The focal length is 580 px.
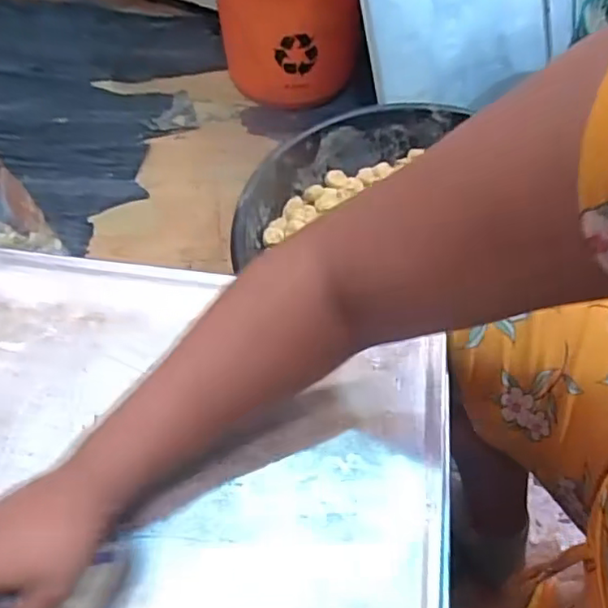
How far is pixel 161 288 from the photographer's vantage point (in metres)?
0.516

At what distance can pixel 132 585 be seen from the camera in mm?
378

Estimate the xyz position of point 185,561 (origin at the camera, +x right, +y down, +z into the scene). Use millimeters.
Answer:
(-81, 182, 388)

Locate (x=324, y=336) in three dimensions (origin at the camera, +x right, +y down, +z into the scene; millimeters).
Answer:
(14, 24, 359)

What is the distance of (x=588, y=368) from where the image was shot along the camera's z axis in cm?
45.6

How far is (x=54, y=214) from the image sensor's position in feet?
3.578

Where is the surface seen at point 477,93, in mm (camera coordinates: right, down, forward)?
(319, -362, 1107)

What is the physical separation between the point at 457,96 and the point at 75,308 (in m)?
0.839

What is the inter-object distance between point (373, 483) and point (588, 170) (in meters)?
0.278

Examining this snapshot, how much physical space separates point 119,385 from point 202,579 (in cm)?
16.7

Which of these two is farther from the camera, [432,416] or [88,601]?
[432,416]

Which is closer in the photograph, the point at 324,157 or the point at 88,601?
the point at 88,601

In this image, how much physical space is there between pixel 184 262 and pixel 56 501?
729mm

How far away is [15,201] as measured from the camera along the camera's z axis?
3.219ft

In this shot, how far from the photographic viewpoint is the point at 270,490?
1.375ft

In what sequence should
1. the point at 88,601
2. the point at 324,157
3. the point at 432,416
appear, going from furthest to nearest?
the point at 324,157 → the point at 432,416 → the point at 88,601

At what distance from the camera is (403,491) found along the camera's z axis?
417 mm

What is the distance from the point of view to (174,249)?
1.055 metres

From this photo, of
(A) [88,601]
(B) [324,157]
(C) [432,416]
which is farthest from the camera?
(B) [324,157]

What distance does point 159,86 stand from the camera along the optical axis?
52.08 inches

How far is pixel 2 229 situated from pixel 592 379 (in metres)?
0.872

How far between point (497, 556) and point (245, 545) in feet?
1.332
